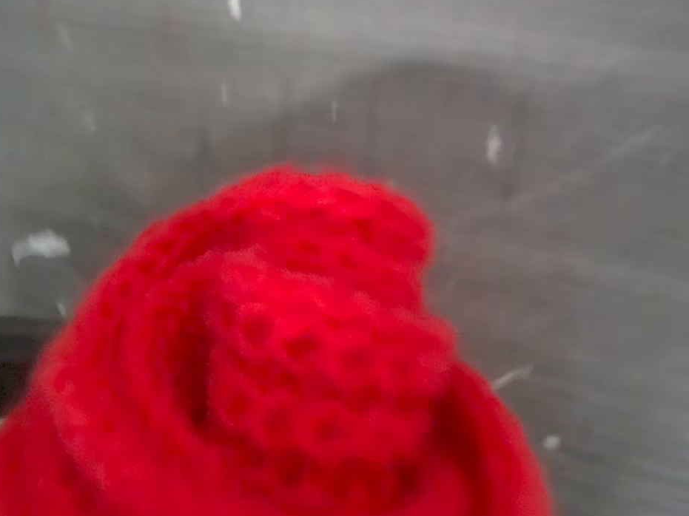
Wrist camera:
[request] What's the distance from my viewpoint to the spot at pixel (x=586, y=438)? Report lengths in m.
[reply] Approximately 0.089 meters.
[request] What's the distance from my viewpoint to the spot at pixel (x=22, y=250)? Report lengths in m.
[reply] Approximately 0.108 meters.
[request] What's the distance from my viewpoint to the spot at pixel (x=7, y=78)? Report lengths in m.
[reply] Approximately 0.098 meters.
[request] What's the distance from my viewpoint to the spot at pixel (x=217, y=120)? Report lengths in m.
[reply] Approximately 0.090 meters.
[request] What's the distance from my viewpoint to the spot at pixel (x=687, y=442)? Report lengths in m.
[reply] Approximately 0.085 meters.
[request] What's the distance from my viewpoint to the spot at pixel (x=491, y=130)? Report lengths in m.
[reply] Approximately 0.081 meters.
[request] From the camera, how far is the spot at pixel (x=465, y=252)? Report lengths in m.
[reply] About 0.086 meters.
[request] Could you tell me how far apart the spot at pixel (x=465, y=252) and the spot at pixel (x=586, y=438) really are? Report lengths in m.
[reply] roughly 0.038 meters
